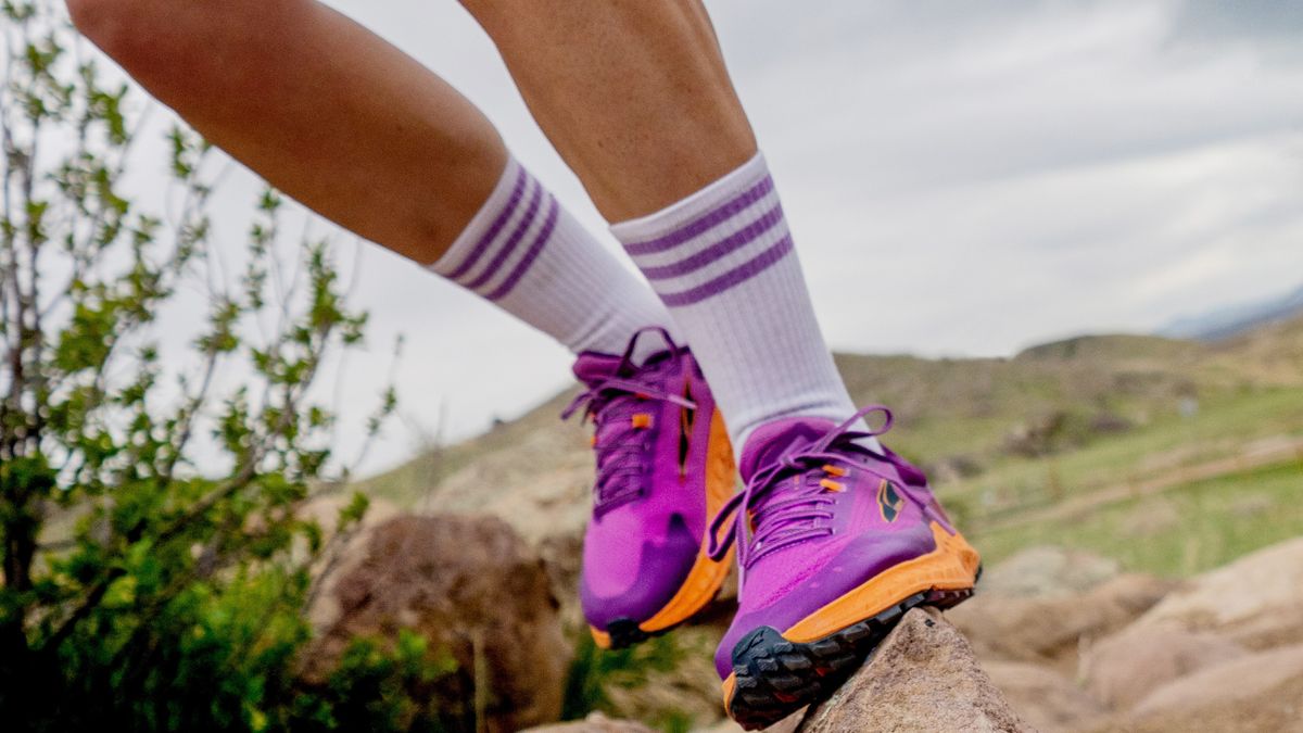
Could you estimate how far the shoe outsole @ [809, 661] is from the camera?
approximately 833 millimetres
Give me the depth of the purple running shoe @ [826, 563].
approximately 869 millimetres
How far from the spot at [310, 136] is the purple running shoe @ [826, 563]?
approximately 426 millimetres
i need the depth for the spot at [422, 105]
approximately 1007 millimetres
Any idea how far the white crew sock @ [742, 302] is from the shoe outsole @ [809, 661]?
approximately 217 millimetres
The white crew sock @ [742, 302] is how far from the camera?
approximately 905 millimetres
is the spot at [310, 136] closer than 2100 millimetres to the camera
Return a boolean.
true
